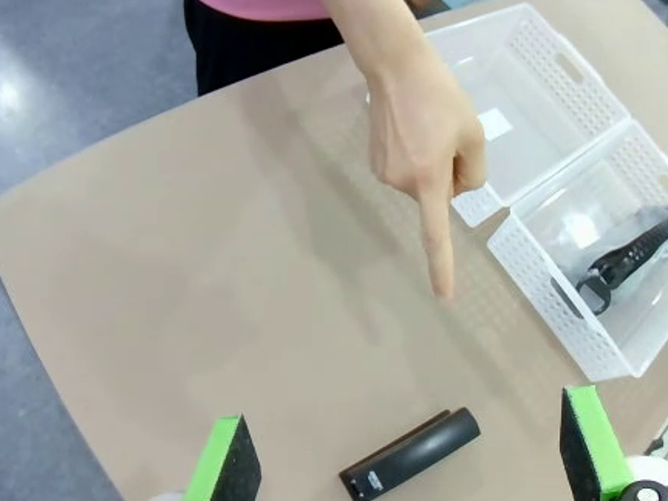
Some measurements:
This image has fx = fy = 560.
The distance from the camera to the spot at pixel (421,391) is 50.2 cm.
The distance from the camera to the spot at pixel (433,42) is 61.9 cm.
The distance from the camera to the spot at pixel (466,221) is 59.4 cm.
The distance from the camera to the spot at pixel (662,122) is 79.0 cm.
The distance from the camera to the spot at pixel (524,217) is 61.2 cm.
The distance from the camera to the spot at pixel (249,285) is 50.3 cm.
